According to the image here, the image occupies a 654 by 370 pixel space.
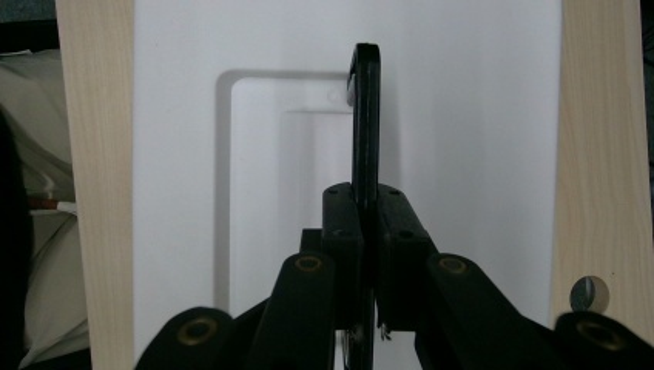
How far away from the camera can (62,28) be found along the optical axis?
29.9cm

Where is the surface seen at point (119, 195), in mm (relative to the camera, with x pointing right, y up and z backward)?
(-191, -9, -308)

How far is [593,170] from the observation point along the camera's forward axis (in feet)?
1.218

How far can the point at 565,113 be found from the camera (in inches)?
14.38

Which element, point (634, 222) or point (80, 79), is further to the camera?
point (634, 222)

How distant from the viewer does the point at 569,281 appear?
0.370 meters

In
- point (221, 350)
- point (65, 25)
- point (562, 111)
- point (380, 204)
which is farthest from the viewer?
point (562, 111)

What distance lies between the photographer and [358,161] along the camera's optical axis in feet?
0.304

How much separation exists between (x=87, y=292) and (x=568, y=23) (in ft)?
1.835

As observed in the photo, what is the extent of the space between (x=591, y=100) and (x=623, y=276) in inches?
8.00

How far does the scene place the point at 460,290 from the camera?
0.062 meters

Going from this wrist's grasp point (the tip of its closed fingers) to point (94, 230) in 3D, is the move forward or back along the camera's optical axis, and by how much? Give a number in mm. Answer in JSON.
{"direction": "forward", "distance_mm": 193}

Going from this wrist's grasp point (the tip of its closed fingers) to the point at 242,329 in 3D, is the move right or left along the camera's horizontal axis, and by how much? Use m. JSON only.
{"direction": "left", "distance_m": 0.024}

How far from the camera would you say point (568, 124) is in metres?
0.366

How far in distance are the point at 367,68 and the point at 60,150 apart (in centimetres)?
43.2

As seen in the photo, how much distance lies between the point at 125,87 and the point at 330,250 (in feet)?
1.031

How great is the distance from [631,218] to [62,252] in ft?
2.136

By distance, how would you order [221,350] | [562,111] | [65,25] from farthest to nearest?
1. [562,111]
2. [65,25]
3. [221,350]

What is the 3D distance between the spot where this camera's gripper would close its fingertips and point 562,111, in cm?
36.5

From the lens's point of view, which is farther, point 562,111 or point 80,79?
point 562,111

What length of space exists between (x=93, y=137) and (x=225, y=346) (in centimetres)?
32.7

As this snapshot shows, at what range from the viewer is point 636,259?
0.380 meters

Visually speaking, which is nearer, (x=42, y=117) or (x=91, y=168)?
(x=91, y=168)

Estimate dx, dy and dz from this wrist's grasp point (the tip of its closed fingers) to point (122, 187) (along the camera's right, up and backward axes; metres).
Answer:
(-0.197, 0.004, -0.196)

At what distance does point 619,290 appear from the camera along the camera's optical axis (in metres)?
0.379

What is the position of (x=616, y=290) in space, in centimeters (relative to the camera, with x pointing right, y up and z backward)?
(32.9, -12.0, -37.8)

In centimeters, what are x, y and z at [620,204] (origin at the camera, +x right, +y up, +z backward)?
(33.3, -2.2, -37.7)
